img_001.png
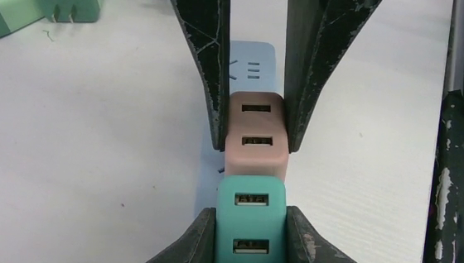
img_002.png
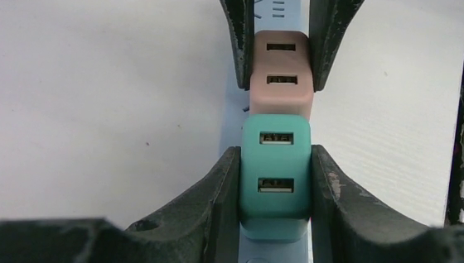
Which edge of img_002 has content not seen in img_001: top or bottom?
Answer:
bottom
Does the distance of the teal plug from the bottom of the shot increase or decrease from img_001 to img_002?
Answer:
increase
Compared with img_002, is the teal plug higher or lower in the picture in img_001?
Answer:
lower
